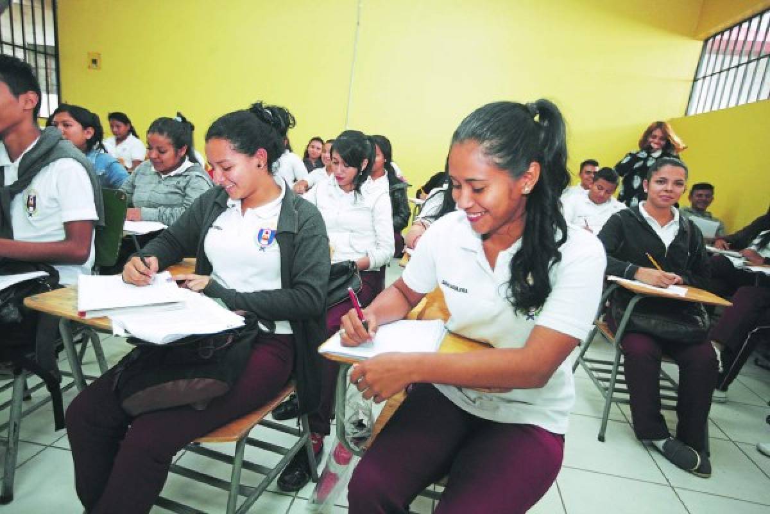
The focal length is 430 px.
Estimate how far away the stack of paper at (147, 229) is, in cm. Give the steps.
Edges: (123, 227), (167, 227)
True span ~ 21.0 cm
Apparent span = 167 - 123 = 44 px
Distance = focal length * true span / apparent span = 430 * 21.0 / 44 = 205.2 cm
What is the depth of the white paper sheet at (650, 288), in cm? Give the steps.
Edges: (607, 280), (687, 292)
True span ~ 37.2 cm
Apparent span = sqrt((687 - 607)**2 + (292 - 280)**2) = 81 px
Distance = focal length * true span / apparent span = 430 * 37.2 / 81 = 197.5 cm
